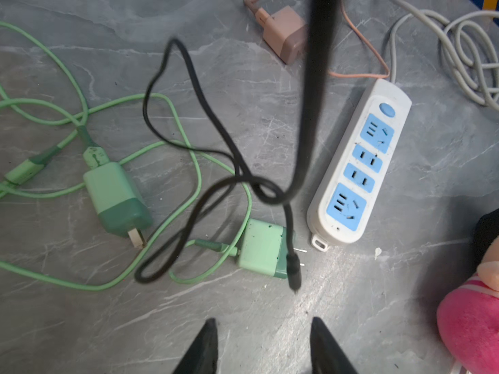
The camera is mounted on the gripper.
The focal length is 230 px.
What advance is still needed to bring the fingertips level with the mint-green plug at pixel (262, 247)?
94 mm.

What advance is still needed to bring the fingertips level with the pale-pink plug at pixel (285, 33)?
243 mm.

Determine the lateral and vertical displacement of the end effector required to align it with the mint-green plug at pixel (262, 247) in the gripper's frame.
3 mm to the left and 34 mm down.

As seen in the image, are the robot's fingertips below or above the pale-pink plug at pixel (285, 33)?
Below.

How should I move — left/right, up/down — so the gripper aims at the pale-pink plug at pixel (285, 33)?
22 mm to the right and 127 mm up.

